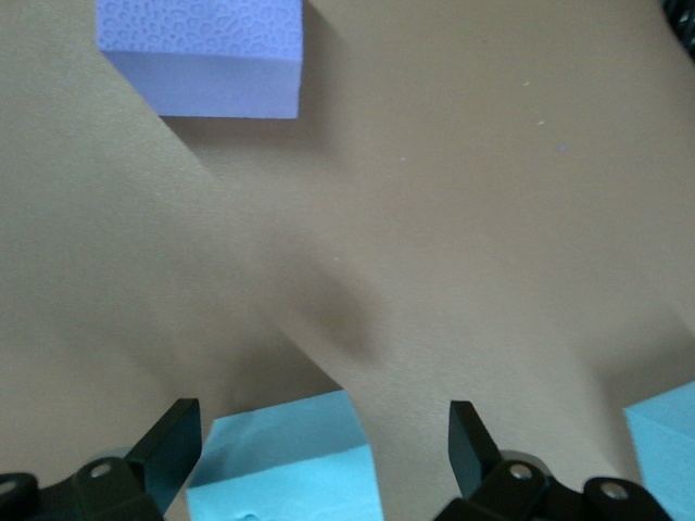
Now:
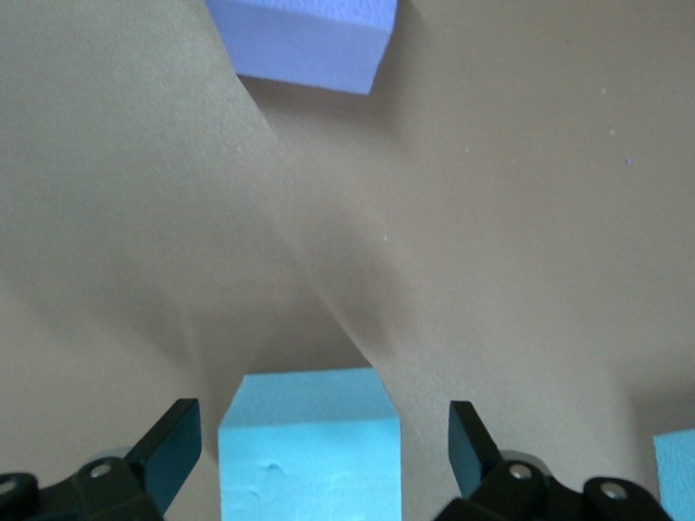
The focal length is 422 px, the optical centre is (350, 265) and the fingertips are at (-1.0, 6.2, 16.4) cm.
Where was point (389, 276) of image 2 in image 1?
[345, 295]
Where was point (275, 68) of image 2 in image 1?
[196, 106]
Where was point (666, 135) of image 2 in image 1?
[592, 119]
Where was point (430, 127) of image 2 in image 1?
[364, 142]
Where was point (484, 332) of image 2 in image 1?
[449, 336]
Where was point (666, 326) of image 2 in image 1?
[620, 300]
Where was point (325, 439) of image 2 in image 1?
[300, 478]
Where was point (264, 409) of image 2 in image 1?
[234, 456]
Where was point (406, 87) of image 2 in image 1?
[334, 106]
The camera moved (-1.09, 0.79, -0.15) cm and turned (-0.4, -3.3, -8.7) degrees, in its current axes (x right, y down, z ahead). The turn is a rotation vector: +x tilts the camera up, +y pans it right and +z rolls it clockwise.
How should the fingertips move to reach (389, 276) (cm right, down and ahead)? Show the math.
Same point in image 1: (345, 295)
Lens distortion: small
Corrected for the turn = (345, 295) rotated by (0.4, 3.3, 8.7) degrees = (365, 293)
Parallax in x = 365 − 389 = -24 px
Pixels from centre = 365 − 350 = 15 px
Depth = (focal length × move right − pixels from centre × move ahead) ÷ parallax = (422 × (-1.09) − 15 × (-0.15)) ÷ (-24) = (-459.98 − (-2.25)) ÷ (-24) = -457.73 ÷ (-24) = 19.1 cm
Right of the camera = (x − centre x) × depth ÷ focal length = (389 − 350) × 19.1 ÷ 422 = 1.8 cm
Down from the camera = (y − centre y) × depth ÷ focal length = (276 − 265) × 19.1 ÷ 422 = 0.5 cm
Offset = (right, down, depth) − fingertips = (1.8, 0.5, 19.1) − (-1.0, 6.2, 16.4) = (2.8, -5.7, 2.7) cm
Between the fingers? no
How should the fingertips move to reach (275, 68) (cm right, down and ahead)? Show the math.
Same point in image 1: (196, 106)
Lens distortion: small
Corrected for the turn = (196, 106) rotated by (0.4, 3.3, 8.7) degrees = (248, 86)
Parallax in x = 248 − 275 = -27 px
Pixels from centre = 248 − 350 = -102 px
Depth = (focal length × move right − pixels from centre × move ahead) ÷ parallax = (422 × (-1.09) − (-102) × (-0.15)) ÷ (-27) = (-459.98 − 15.3) ÷ (-27) = -475.28 ÷ (-27) = 17.6 cm
Right of the camera = (x − centre x) × depth ÷ focal length = (275 − 350) × 17.6 ÷ 422 = -3.1 cm
Down from the camera = (y − centre y) × depth ÷ focal length = (68 − 265) × 17.6 ÷ 422 = -8.2 cm
Offset = (right, down, depth) − fingertips = (-3.1, -8.2, 17.6) − (-1.0, 6.2, 16.4) = (-2.1, -14.4, 1.2) cm
Between the fingers? no
